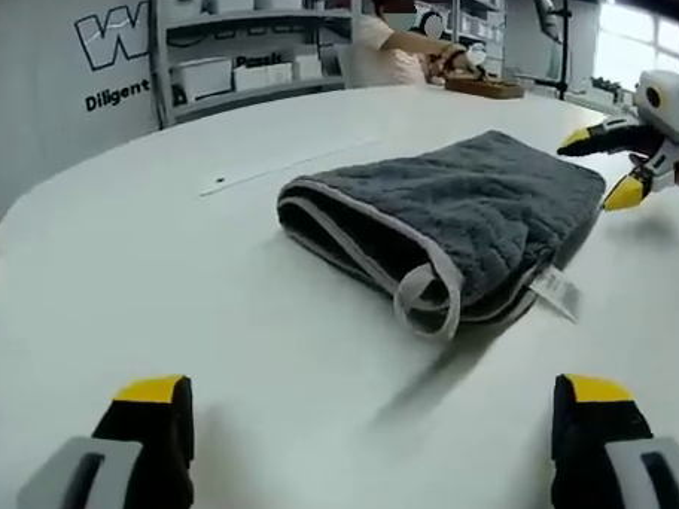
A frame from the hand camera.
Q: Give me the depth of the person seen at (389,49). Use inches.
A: The depth is 48.1 in.
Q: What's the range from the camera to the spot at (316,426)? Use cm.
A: The spot at (316,426) sits about 12.1 cm away.
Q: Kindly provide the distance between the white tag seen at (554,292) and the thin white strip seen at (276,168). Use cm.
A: It's about 33.2 cm.
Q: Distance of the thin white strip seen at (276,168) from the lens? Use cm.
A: Maybe 38.0 cm.
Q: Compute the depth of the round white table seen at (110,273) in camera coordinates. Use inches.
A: Its depth is about 8.6 in.
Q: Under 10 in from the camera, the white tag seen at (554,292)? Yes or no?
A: Yes.
